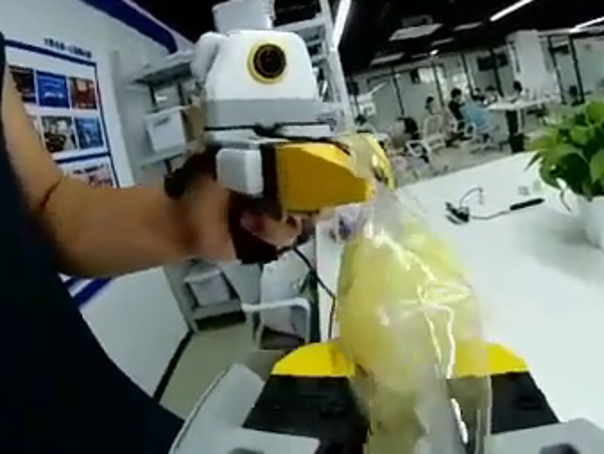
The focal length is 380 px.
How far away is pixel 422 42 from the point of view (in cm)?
509.4

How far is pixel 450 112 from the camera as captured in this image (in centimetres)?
523.7

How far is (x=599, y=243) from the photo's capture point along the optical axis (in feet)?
2.057

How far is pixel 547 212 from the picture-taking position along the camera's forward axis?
915 millimetres

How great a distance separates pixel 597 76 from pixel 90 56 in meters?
6.031

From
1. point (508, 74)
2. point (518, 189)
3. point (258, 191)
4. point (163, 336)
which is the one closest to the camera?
point (258, 191)

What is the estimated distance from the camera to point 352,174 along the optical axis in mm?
132

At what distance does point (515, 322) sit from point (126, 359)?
2043 mm

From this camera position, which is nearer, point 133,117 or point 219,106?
point 219,106

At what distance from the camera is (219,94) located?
0.221 m

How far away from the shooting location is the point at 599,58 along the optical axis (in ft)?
12.386

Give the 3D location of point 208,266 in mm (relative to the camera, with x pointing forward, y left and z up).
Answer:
(2774, 705, -303)

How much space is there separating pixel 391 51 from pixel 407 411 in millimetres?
5964

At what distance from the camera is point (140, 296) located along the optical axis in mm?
2277

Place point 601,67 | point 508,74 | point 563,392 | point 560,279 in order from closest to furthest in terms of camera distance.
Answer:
point 563,392 → point 560,279 → point 601,67 → point 508,74

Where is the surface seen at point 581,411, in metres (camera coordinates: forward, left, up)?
(0.324, -0.309, -0.243)

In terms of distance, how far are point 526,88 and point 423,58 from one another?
5.475 ft

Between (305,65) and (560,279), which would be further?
(560,279)

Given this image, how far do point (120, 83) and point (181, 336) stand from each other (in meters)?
1.809

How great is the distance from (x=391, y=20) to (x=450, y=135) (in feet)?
6.501

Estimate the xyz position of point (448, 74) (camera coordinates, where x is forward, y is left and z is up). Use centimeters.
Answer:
(516.0, -220.8, 235.0)

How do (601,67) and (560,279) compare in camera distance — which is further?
(601,67)

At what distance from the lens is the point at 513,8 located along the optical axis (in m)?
4.211
